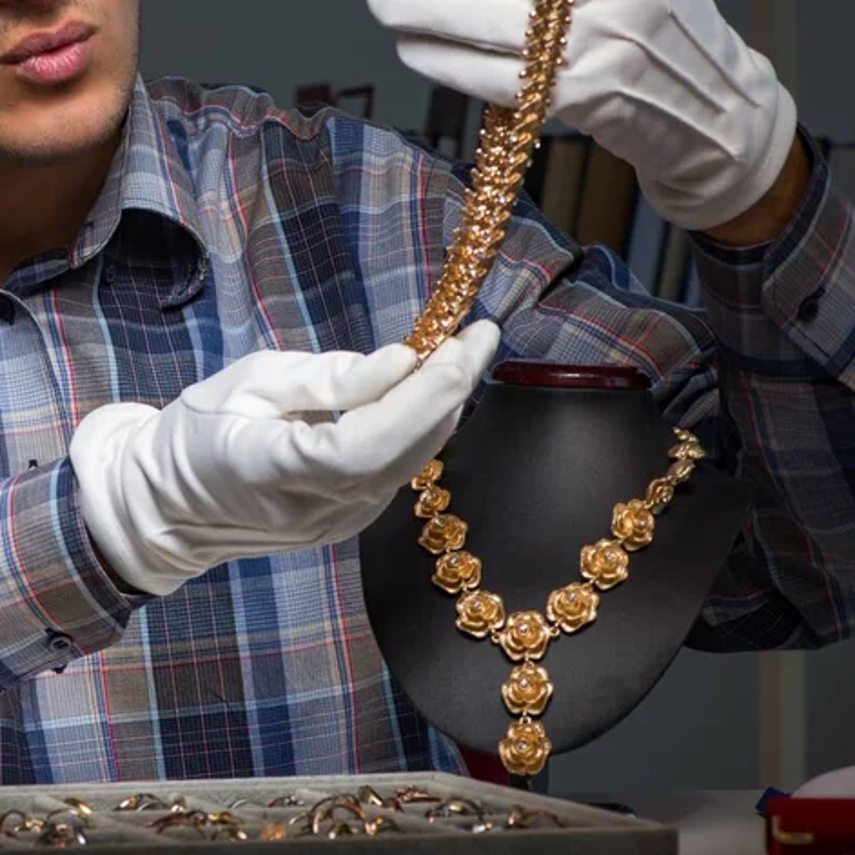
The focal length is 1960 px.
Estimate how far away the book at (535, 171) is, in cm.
249.6
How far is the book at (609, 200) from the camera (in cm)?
250.6
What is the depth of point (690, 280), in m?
2.553
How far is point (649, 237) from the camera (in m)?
2.545
